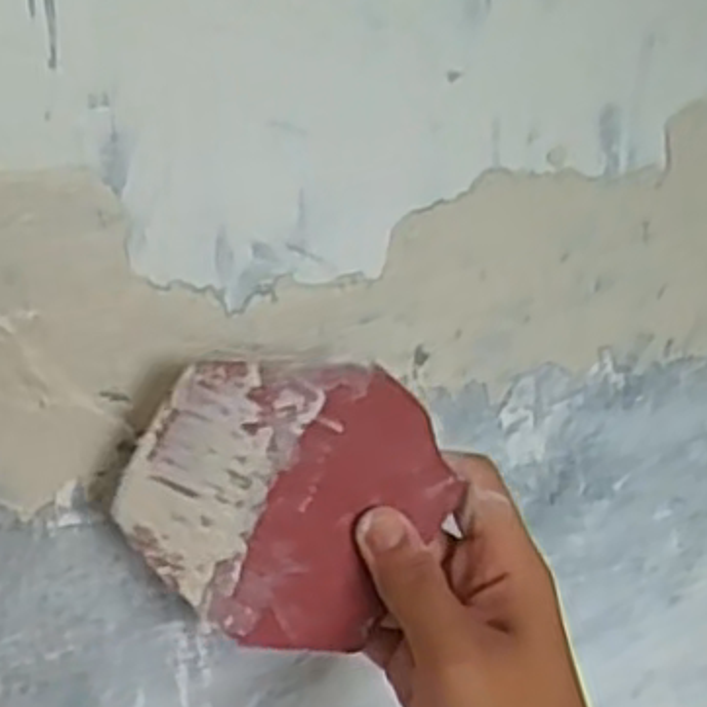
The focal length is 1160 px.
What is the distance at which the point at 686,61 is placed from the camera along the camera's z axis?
1.536 feet

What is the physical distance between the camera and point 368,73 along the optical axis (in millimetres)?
383

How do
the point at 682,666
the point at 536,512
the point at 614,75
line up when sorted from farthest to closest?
the point at 682,666
the point at 536,512
the point at 614,75

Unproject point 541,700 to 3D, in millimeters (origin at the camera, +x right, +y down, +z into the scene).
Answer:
(59, 108, 356)

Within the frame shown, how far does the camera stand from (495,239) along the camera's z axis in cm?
43.8

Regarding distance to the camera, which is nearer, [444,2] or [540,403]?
[444,2]

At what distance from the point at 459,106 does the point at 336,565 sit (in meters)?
0.16

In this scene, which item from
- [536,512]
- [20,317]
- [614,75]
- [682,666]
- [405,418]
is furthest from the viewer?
[682,666]

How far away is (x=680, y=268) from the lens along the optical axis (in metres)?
0.51

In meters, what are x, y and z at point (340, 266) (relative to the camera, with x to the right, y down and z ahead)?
(-0.005, -0.029, 0.402)

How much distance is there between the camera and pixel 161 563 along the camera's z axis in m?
0.36

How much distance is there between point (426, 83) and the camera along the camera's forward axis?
399mm

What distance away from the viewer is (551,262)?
0.46 m

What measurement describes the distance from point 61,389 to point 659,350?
0.911 ft

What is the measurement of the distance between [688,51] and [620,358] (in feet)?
0.40

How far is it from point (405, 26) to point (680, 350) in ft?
0.71

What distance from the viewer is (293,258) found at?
0.39m

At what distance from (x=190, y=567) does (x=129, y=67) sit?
0.15 m

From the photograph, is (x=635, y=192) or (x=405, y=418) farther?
(x=635, y=192)

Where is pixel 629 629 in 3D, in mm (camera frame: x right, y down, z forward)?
(138, 138, 577)

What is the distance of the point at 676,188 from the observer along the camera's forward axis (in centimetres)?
48.8

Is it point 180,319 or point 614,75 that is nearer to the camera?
point 180,319

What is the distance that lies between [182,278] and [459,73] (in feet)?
0.39
